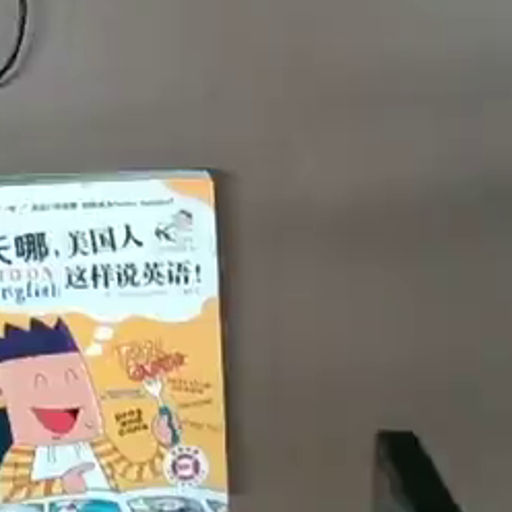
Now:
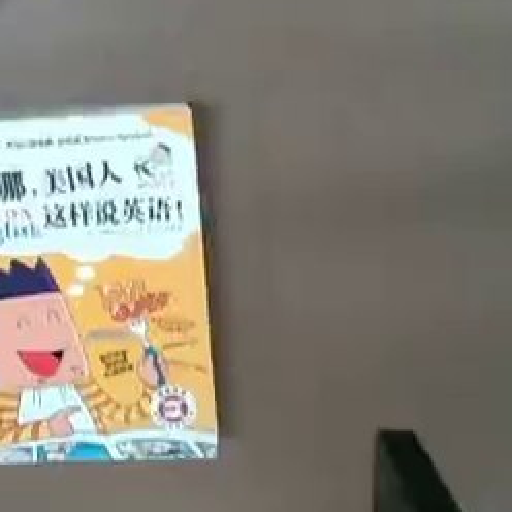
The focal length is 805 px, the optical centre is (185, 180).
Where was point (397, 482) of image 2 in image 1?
on the gripper
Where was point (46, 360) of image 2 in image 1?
[61, 417]
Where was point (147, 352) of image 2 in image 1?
[162, 411]
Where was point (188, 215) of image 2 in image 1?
[207, 279]
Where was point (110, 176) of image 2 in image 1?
[131, 240]
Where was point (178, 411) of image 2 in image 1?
[191, 470]
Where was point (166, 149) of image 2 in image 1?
[187, 215]
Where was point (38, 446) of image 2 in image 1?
[49, 503]
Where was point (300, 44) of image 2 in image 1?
[317, 117]
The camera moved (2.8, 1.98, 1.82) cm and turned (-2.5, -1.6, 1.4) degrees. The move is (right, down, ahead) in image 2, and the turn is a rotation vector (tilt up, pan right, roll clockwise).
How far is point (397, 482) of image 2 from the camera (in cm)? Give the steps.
In image 1: it moves with the camera, so can't triangulate
Estimated depth ≈ 12.2 cm
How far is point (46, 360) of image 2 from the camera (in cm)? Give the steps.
In image 1: (61, 417)
Lens distortion: small
With the camera's turn undone = (61, 417) rotated by (2.5, 1.6, -1.4) degrees = (91, 381)
Parallax in x = 91 − 46 = 45 px
Pixels from centre = 91 − 185 = -94 px
Depth = (focal length × move right − pixels from centre × move ahead) / parallax = (805 × 2.8 − (-94) × 1.82) / 45 = (2254 − (-171.08)) / 45 = 2425.08 / 45 = 53.9 cm
